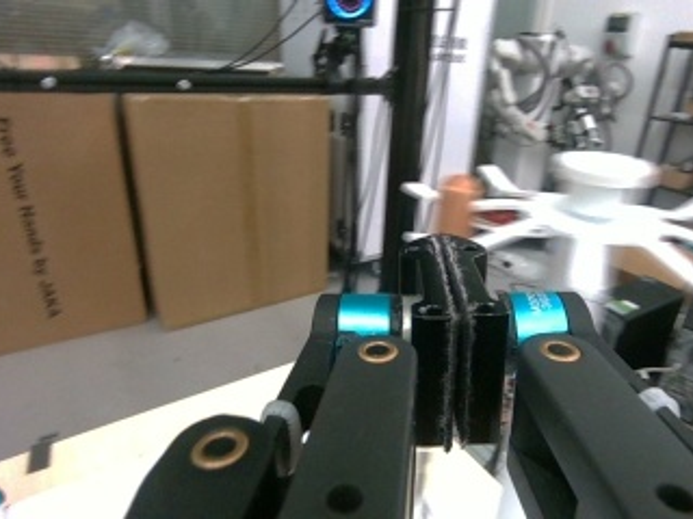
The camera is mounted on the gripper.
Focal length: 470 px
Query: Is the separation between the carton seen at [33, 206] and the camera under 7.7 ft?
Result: Yes
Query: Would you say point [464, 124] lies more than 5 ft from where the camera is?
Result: Yes
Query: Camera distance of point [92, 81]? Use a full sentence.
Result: From the lens, point [92, 81] is about 3.3 ft away.
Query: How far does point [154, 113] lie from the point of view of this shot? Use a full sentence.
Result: The depth at point [154, 113] is 5.4 ft.
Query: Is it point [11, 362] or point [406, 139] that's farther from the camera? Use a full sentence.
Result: Out of point [11, 362] and point [406, 139], the one further from the camera is point [11, 362].
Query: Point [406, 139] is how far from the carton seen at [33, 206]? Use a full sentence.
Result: Taking depth into account, the carton seen at [33, 206] and point [406, 139] are 4.2 ft apart.
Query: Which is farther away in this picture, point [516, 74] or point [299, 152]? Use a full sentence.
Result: Measured from the camera, the farther of point [516, 74] and point [299, 152] is point [516, 74].
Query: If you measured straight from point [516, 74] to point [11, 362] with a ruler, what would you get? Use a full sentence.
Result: The estimated distance from point [11, 362] to point [516, 74] is 9.1 ft.
